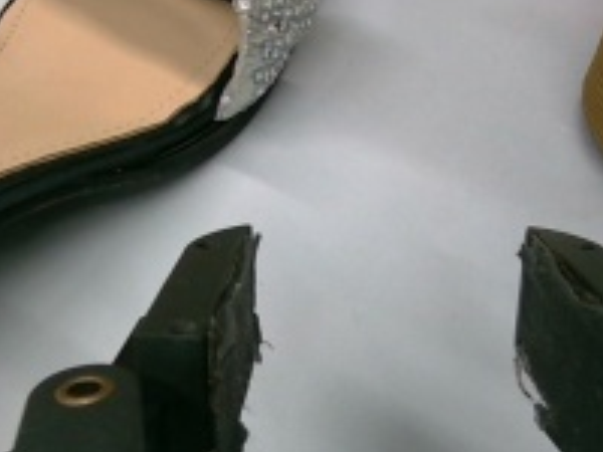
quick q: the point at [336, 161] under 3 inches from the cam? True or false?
false
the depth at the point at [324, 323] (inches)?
5.7 inches
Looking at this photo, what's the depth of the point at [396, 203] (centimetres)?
16.0 centimetres
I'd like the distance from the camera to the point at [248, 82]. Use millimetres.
160 millimetres
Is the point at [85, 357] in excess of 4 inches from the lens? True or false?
true
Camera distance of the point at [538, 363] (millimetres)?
87 millimetres
